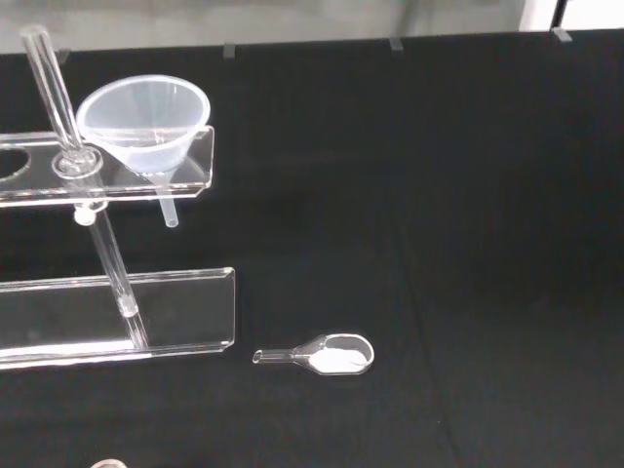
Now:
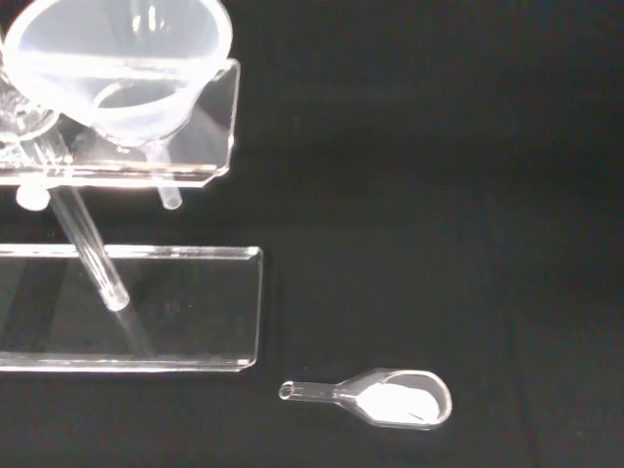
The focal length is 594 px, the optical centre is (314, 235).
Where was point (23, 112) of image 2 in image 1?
[80, 163]
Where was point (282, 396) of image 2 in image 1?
[254, 361]
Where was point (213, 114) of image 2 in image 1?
[196, 156]
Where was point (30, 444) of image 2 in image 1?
[72, 409]
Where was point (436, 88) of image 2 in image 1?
[357, 152]
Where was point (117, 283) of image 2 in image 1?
[130, 295]
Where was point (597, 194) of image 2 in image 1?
[476, 215]
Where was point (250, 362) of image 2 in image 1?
[229, 342]
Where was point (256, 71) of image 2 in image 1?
[222, 150]
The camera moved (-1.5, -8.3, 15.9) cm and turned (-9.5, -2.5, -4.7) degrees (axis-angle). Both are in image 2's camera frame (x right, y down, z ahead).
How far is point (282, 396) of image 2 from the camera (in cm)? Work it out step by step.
In image 1: (254, 361)
Lens distortion: small
With the camera's turn undone = (254, 361) rotated by (9.5, 2.5, 4.7) degrees = (275, 256)
Shift in y = 256 - 396 = -140 px
Pixels from centre = 256 - 235 = 21 px
Depth = (focal length * move down - pixels from centre * move ahead) / shift = (594 * (-8.3) - 21 * 15.9) / (-140) = (-4930.2 - 333.9) / (-140) = -5264.1 / (-140) = 37.6 cm
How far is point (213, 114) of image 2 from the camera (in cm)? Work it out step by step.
In image 1: (196, 156)
Lens distortion: small
With the camera's turn undone = (196, 156) rotated by (9.5, 2.5, 4.7) degrees = (230, 45)
Shift in y = 45 - 114 = -69 px
Pixels from centre = 45 - 235 = -190 px
Depth = (focal length * move down - pixels from centre * move ahead) / shift = (594 * (-8.3) - (-190) * 15.9) / (-69) = (-4930.2 - (-3021)) / (-69) = -1909.2 / (-69) = 27.7 cm
